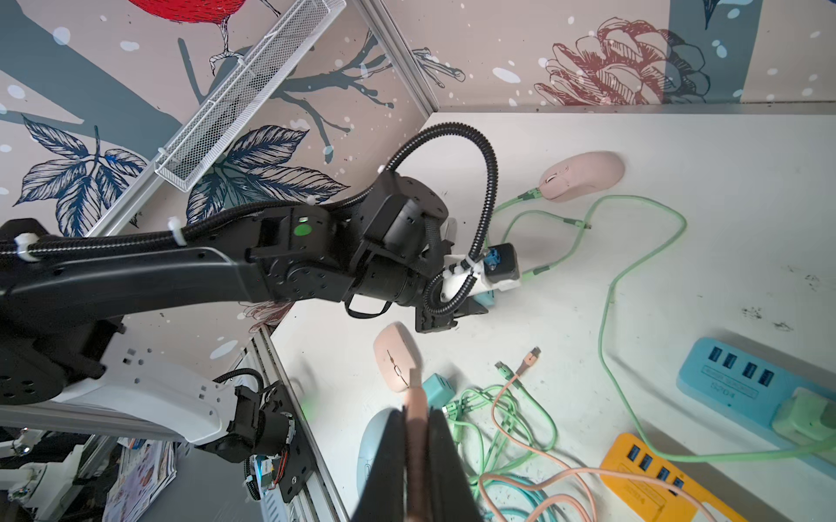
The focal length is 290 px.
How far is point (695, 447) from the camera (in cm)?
26.3
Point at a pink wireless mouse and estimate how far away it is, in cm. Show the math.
Pixel: (580, 176)
Edge pixels: (575, 156), (586, 194)
Span in the image = √((586 - 575)² + (194 - 156)²) = 40 px
Actual span ≈ 5.5 cm
Depth = focal length · actual span / span in the image = 290 · 5.5 / 40 = 39.9 cm
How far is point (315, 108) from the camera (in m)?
0.69
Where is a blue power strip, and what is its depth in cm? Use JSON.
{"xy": [733, 376], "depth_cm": 25.0}
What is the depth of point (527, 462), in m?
0.33
